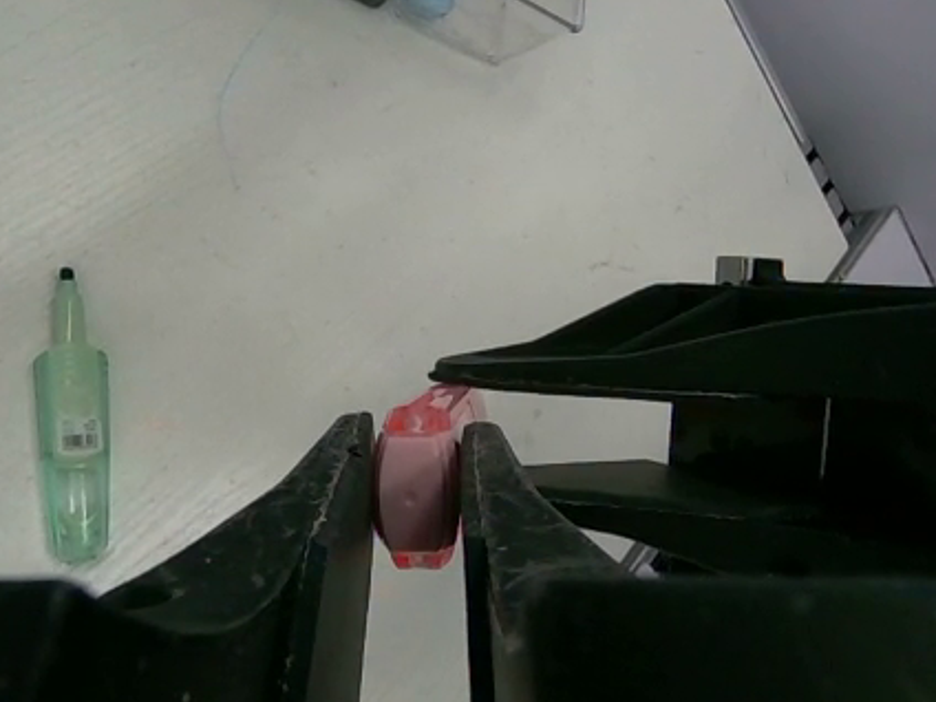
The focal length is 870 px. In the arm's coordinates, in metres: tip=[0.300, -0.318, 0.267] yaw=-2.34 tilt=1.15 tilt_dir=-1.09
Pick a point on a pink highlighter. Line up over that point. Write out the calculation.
Pink highlighter: pixel (416, 453)
Where the gripper would land: (420, 438)
Error right in the image ≈ -0.004 m
Error up in the image ≈ -0.003 m
Image right, in the arm's axes = (cos(yaw), sin(yaw)) = (cos(-2.34), sin(-2.34)) = (-0.696, -0.718)
Image up, in the arm's axes = (-sin(yaw), cos(yaw)) = (0.718, -0.696)
Move = error right * image right + error up * image up = -0.004 * (-0.696, -0.718) + (-0.003) * (0.718, -0.696) = (0.001, 0.005) m
Target = tip + move = (0.300, -0.318) + (0.001, 0.005) = (0.301, -0.313) m
Length of the move = sqrt(0.001^2 + 0.005^2) = 0.005 m
Lined up already (within 0.02 m)? 0.005 < 0.02, so yes
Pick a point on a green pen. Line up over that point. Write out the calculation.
Green pen: pixel (73, 371)
Where the gripper would land: (420, 438)
Error right in the image ≈ -0.009 m
Error up in the image ≈ 0.036 m
Image right, in the arm's axes = (cos(yaw), sin(yaw)) = (cos(-2.34), sin(-2.34)) = (-0.696, -0.718)
Image up, in the arm's axes = (-sin(yaw), cos(yaw)) = (0.718, -0.696)
Move = error right * image right + error up * image up = -0.009 * (-0.696, -0.718) + 0.036 * (0.718, -0.696) = (0.032, -0.019) m
Target = tip + move = (0.300, -0.318) + (0.032, -0.019) = (0.332, -0.337) m
Length of the move = sqrt(0.032^2 + (-0.019)^2) = 0.037 m
Lined up already (within 0.02 m)? 0.037 >= 0.02, so no
